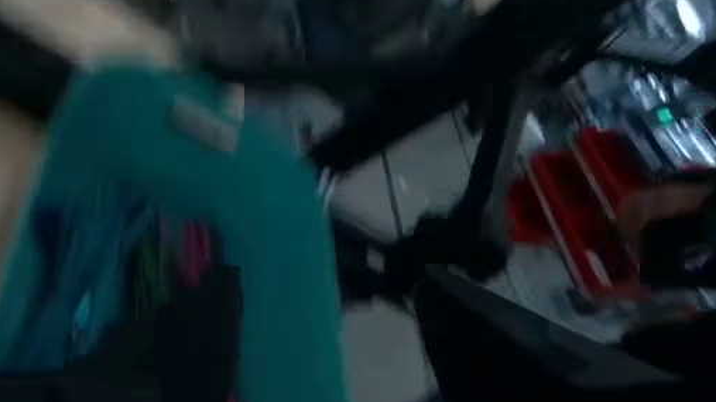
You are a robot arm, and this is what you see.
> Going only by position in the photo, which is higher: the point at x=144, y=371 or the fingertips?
the fingertips
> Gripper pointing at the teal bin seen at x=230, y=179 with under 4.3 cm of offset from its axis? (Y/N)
N
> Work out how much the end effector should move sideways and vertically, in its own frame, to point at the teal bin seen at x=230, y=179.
left by 5.8 cm; down by 4.5 cm
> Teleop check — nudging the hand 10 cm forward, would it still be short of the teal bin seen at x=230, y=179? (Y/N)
Y
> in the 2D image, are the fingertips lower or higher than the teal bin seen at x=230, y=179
lower
